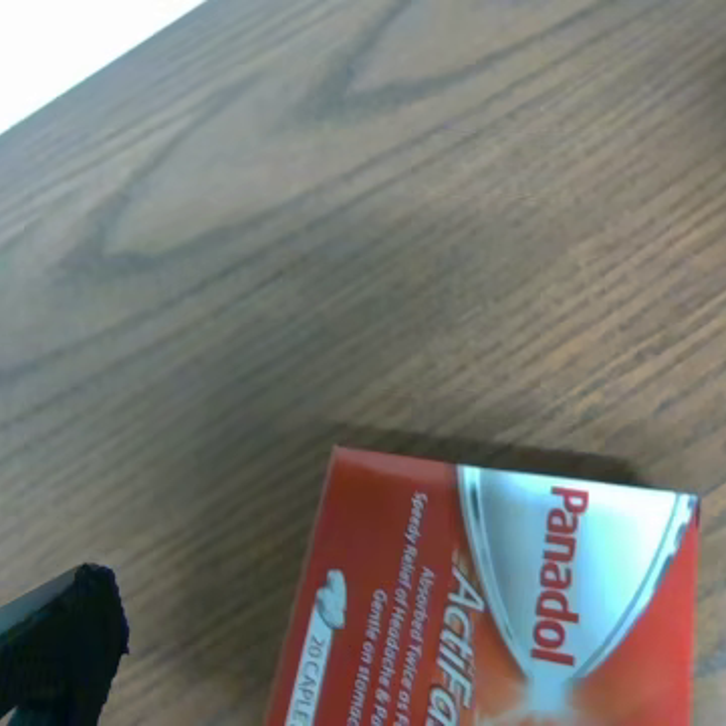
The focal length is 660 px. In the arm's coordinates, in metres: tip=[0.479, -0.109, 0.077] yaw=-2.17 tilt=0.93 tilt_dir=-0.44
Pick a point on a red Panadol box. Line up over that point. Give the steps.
Red Panadol box: pixel (495, 603)
Where the gripper would land: (459, 626)
Error right in the image ≈ 0.007 m
Error up in the image ≈ 0.005 m
Image right, in the arm's axes = (cos(yaw), sin(yaw)) = (cos(-2.17), sin(-2.17)) = (-0.564, -0.826)
Image up, in the arm's axes = (-sin(yaw), cos(yaw)) = (0.826, -0.564)
Move = error right × image right + error up × image up = 0.007 × (-0.564, -0.826) + 0.005 × (0.826, -0.564) = (0.000, -0.009) m
Target = tip + move = (0.479, -0.109) + (0.000, -0.009) = (0.479, -0.118) m
Distance to move = √(0.000² + (-0.009)²) = 0.009 m
Already lined up (within 0.02 m)? 0.009 < 0.02, so yes
